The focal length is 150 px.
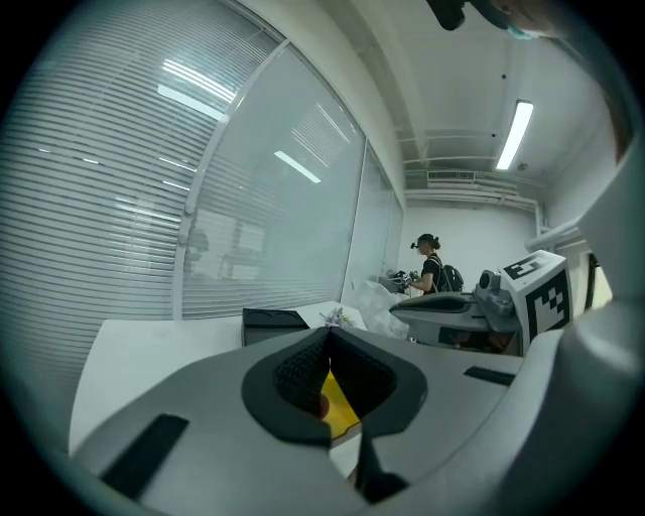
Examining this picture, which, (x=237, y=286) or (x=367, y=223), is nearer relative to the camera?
(x=237, y=286)

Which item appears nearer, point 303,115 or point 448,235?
point 303,115

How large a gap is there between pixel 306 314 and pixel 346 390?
717 mm

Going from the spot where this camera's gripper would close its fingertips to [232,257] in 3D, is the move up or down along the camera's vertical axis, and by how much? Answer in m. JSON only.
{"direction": "up", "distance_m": 0.047}

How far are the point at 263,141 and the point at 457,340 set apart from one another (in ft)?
2.676

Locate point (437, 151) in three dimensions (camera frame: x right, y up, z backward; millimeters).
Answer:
(2089, 1933, -2102)

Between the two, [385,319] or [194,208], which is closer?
[385,319]

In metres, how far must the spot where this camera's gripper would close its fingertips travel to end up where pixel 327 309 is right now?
0.839

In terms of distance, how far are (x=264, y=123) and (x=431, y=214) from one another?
3.387 metres

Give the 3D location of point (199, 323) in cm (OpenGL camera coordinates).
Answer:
(-43.7, -23.4, -41.4)

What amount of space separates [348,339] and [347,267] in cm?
114.5

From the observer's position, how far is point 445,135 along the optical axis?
166.2cm

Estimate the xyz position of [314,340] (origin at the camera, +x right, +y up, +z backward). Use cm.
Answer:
(-0.6, -5.4, -9.0)

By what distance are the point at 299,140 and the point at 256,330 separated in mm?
874

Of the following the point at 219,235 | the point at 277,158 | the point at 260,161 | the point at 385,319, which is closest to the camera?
the point at 385,319

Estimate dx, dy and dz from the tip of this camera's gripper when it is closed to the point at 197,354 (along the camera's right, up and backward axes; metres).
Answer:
(-0.334, -0.198, -0.169)

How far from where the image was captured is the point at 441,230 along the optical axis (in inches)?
104.01

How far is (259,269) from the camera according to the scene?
0.633 m

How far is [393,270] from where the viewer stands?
107.15 inches

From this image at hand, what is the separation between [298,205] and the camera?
2.481 feet

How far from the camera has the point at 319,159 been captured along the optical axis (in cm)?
82.1

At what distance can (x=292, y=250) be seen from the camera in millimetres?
768

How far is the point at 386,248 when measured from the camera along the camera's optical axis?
2101mm

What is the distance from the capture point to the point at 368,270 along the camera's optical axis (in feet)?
5.366

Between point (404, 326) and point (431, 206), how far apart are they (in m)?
3.626

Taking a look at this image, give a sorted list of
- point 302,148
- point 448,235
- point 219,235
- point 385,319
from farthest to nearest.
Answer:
point 448,235
point 302,148
point 219,235
point 385,319

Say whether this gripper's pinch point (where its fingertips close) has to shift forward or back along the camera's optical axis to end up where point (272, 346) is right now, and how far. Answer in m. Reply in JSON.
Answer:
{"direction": "back", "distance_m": 0.032}
